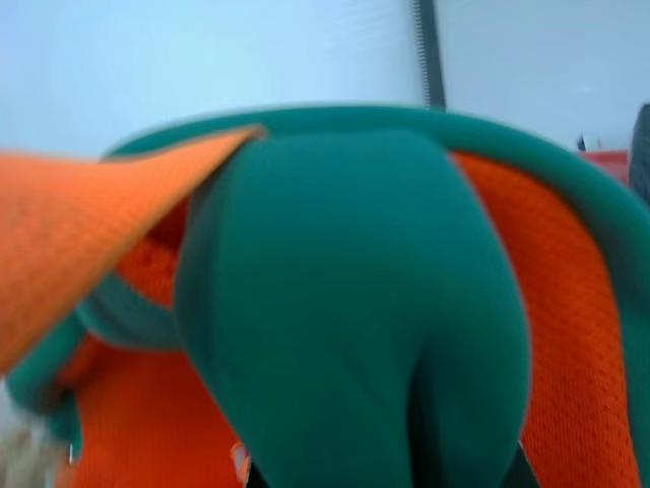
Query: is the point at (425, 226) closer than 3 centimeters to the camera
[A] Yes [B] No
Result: B
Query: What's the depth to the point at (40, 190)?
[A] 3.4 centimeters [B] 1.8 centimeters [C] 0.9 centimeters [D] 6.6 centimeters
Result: D
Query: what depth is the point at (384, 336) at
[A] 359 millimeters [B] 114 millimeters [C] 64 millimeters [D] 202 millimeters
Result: C
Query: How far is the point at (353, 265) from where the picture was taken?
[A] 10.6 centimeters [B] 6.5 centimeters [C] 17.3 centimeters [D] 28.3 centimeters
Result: B
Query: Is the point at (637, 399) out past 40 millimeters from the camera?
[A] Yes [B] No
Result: A
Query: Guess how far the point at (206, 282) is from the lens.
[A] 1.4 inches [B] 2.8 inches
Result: B
